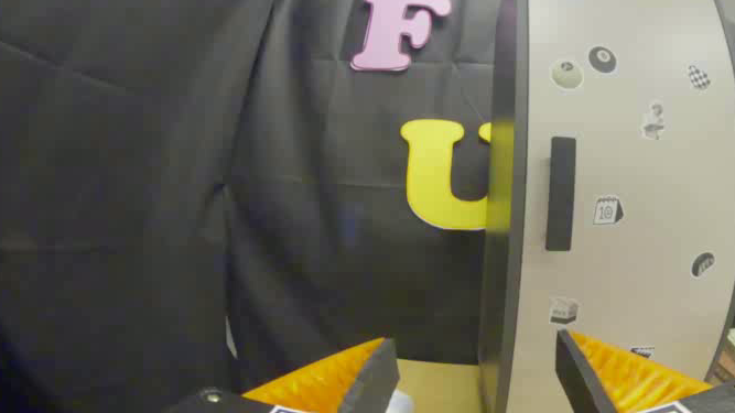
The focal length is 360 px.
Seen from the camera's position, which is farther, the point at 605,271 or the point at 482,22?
the point at 482,22

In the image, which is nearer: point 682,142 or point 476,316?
point 682,142

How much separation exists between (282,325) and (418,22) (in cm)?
109.7

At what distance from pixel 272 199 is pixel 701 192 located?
3.202 ft

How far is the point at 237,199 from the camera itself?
99.8 cm

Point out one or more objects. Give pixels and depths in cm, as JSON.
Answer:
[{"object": "dark vertical handle", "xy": [560, 193], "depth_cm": 37.5}, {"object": "tall cabinet", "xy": [622, 191], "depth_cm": 36.2}]

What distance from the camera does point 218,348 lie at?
0.902m

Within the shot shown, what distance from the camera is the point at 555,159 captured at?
1.231 feet

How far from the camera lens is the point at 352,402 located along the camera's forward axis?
0.359ft

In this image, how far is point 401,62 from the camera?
3.054 feet

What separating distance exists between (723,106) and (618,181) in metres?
0.247

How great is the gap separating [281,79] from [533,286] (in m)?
0.917

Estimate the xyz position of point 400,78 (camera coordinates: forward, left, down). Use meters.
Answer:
(0.926, -0.079, -0.404)

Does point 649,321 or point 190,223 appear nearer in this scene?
point 649,321

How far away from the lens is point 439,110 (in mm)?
895

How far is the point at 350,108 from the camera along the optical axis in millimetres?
949

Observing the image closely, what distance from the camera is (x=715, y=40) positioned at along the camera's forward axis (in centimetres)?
28.6

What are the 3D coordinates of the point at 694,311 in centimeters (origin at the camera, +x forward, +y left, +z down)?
(33.4, -45.9, 20.9)
